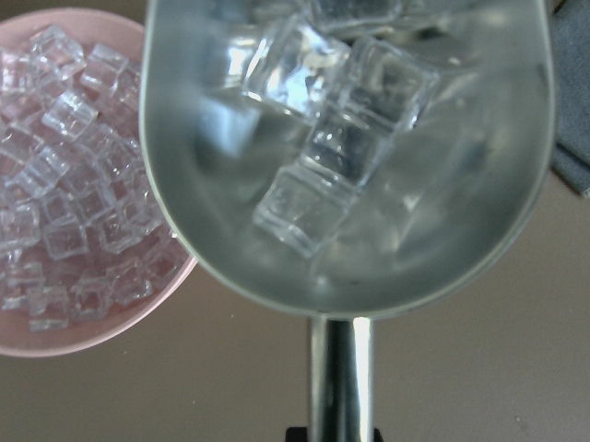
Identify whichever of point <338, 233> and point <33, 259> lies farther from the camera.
Point <33, 259>
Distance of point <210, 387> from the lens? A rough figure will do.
31 centimeters
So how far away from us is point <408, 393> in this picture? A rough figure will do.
31 centimeters
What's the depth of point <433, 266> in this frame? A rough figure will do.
12 centimeters
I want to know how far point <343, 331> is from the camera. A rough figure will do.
10 centimeters
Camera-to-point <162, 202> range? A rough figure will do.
12 centimeters
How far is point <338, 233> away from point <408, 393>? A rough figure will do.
23 centimeters
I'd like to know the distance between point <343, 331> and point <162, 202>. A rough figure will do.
6 centimeters
